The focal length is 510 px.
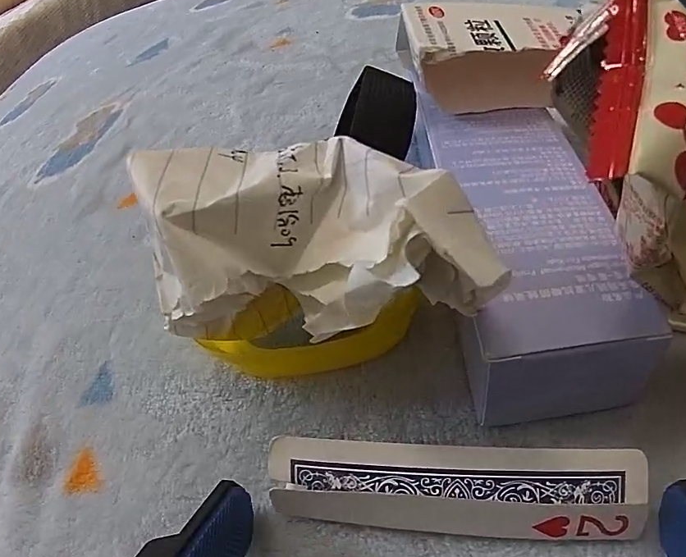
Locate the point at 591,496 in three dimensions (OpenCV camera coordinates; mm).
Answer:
(51, 45, 89)

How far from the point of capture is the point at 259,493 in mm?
117

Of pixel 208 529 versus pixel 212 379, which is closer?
pixel 208 529

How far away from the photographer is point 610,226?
4.52 inches

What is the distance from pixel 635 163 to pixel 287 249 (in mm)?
64

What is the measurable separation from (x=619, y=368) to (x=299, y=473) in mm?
76

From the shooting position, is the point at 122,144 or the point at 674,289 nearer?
the point at 674,289

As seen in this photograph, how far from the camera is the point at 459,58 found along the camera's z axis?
0.142 meters

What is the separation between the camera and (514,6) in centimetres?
15.9

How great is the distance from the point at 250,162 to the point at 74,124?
0.295 meters

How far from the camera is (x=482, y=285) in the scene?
0.065 metres

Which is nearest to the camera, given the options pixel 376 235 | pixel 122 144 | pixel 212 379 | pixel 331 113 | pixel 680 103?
pixel 680 103

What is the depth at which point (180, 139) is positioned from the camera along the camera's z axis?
253 mm

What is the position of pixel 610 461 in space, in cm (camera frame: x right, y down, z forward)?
(5.6, 3.8, 9.1)

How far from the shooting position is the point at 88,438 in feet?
0.454

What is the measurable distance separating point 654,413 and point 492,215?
6.8cm

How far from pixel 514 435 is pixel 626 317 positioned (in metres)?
0.041

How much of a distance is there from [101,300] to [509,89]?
0.532ft

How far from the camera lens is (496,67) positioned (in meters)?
0.144

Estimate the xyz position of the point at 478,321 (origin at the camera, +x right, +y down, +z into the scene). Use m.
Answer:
(0.028, 0.009, 0.102)

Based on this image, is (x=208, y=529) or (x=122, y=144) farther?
(x=122, y=144)

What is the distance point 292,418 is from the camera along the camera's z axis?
0.428 feet

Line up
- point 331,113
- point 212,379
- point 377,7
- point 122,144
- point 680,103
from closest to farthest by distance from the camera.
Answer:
1. point 680,103
2. point 212,379
3. point 331,113
4. point 122,144
5. point 377,7
